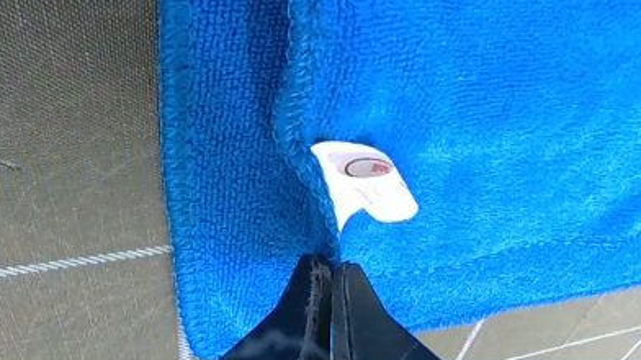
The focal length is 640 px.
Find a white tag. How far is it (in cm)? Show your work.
Pixel: (363, 180)
Edges: (330, 192), (396, 169)
Size in pixels = √((396 - 330)² + (192 - 169)²) = 70 px
Real size ≈ 1.5 cm
Depth = focal length · real size / size in pixels = 640 · 1.5 / 70 = 13.7 cm
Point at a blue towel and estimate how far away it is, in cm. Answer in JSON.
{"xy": [589, 12], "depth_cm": 12.3}
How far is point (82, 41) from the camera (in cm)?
10.3
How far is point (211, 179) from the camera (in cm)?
13.2
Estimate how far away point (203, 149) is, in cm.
12.5
